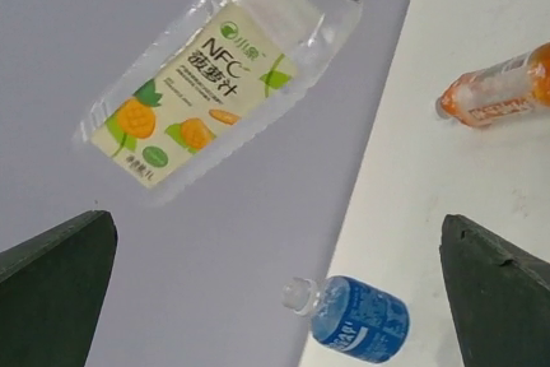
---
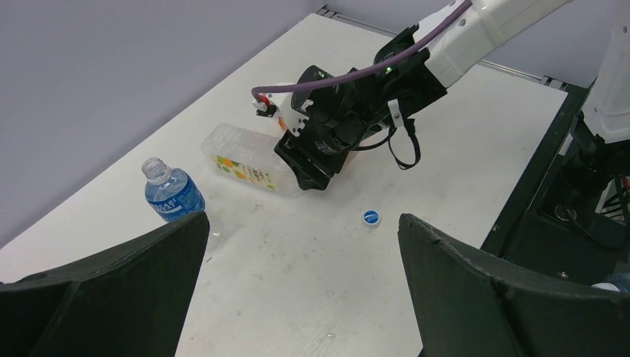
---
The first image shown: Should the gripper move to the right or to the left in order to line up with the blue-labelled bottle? Right.
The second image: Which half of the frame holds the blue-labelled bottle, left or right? Left.
